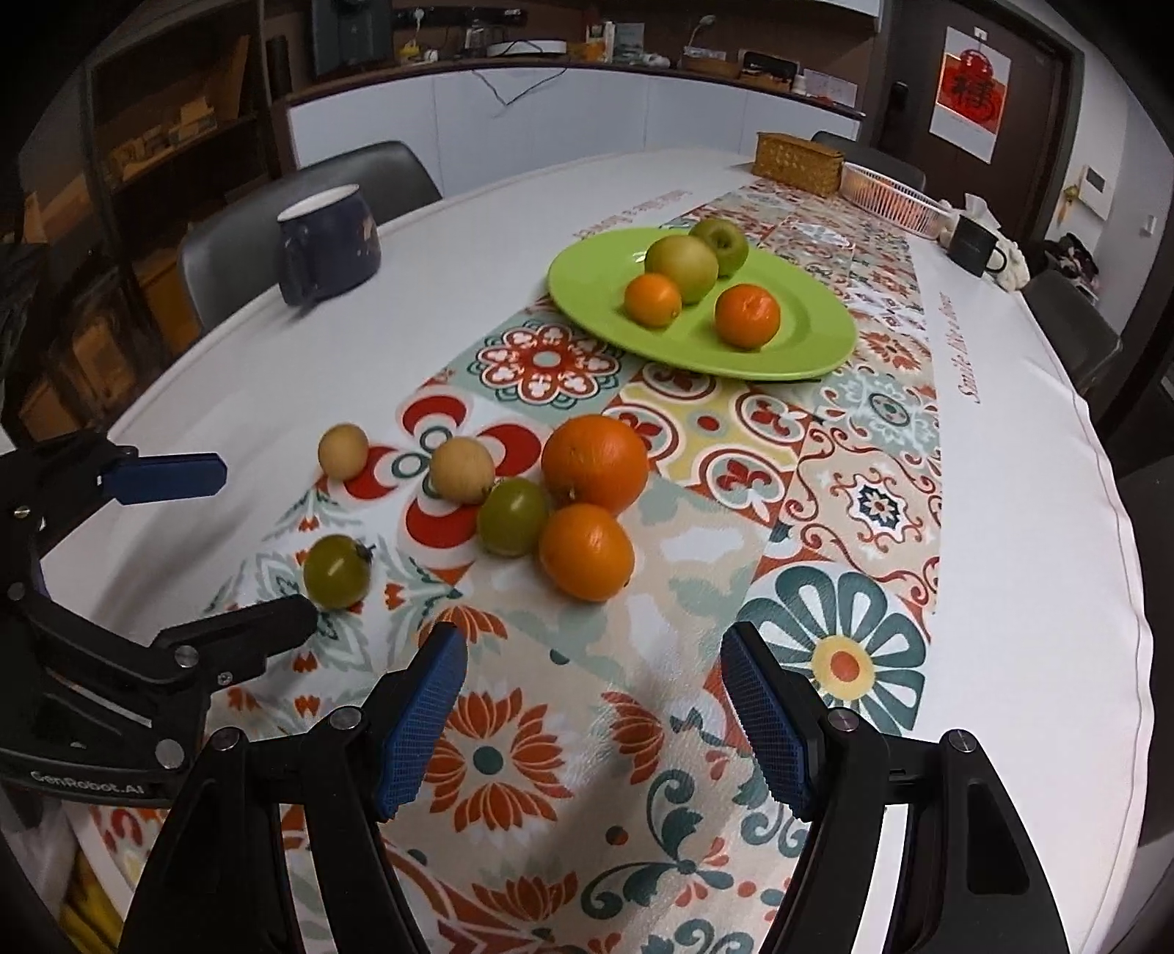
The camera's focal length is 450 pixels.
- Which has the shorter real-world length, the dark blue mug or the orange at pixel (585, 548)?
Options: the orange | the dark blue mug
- the orange
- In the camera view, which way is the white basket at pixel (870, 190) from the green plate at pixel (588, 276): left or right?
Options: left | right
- right
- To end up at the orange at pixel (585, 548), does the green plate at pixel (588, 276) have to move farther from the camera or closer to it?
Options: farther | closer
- closer
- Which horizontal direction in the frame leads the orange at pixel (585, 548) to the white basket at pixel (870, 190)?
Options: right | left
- right
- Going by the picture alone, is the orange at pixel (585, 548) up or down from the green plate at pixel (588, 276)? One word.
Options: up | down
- down
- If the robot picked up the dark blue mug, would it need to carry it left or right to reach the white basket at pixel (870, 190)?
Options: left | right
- right
